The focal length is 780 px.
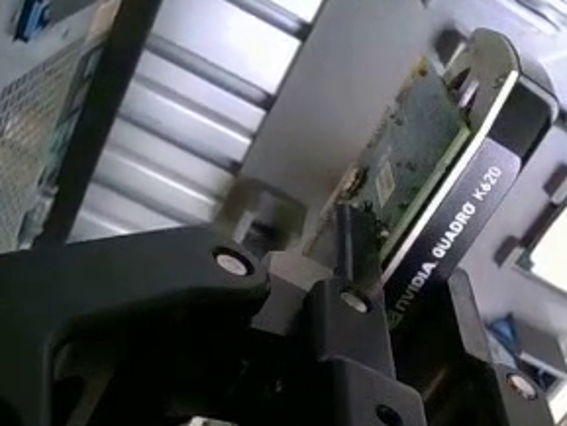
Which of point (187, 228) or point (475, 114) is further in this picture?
point (475, 114)

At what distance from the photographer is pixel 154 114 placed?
15.94 inches

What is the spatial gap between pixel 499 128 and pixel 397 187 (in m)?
0.024

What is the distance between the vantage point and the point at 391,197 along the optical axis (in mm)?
145

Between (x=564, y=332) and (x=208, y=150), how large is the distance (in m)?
0.222

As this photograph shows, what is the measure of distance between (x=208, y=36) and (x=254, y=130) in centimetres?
5.0

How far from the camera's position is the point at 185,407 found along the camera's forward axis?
104mm

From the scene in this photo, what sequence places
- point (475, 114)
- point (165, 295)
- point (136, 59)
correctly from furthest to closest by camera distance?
1. point (136, 59)
2. point (475, 114)
3. point (165, 295)

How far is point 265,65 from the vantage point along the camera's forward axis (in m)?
0.390

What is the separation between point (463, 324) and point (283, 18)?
0.278 metres

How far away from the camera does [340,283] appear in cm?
11.9

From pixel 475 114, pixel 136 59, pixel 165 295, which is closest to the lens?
pixel 165 295

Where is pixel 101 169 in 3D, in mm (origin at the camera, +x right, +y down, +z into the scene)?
(-94, -21, 420)

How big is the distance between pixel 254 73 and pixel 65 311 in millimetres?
317

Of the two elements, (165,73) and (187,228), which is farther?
(165,73)

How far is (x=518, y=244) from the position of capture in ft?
1.330

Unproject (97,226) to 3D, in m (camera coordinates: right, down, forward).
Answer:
(-0.100, 0.008, 0.434)

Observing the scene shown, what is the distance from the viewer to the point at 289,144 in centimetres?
40.0

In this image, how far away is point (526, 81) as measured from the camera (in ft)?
0.416

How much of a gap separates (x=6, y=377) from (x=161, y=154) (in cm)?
34.6

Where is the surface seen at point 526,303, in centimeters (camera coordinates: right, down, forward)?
(13.6, 5.0, 42.0)

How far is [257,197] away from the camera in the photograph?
0.403m
